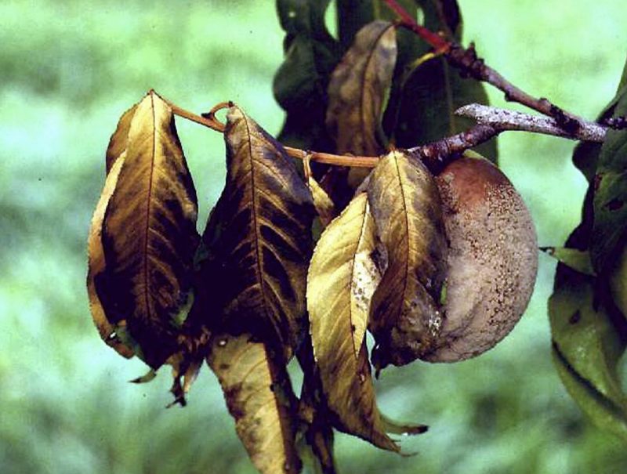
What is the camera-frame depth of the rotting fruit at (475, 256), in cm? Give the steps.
Edge pixels: (473, 152), (460, 361)
Actual size across the line of sight ≈ 6.5 cm
Size in pixels = √((473 − 460)² + (361 − 152)²) = 209 px
Focal length ≈ 2370 px
Depth = focal length × actual size ÷ size in pixels = 2370 × 6.5 ÷ 209 = 73.7 cm
